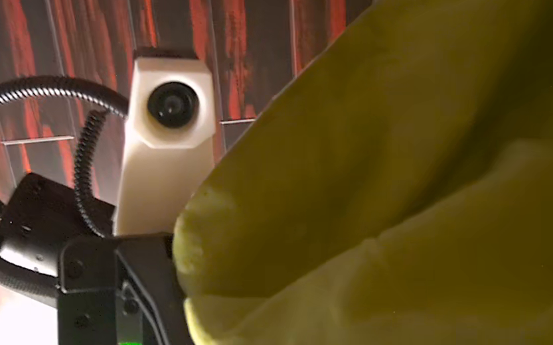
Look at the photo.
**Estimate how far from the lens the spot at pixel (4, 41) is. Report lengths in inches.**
24.2 in

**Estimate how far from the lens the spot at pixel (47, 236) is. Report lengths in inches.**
9.8 in

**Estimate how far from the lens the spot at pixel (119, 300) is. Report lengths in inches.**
7.3 in

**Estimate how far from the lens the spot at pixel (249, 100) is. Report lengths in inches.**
26.0 in

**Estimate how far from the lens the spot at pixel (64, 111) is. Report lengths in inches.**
25.4 in

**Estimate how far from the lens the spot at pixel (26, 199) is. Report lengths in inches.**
9.7 in

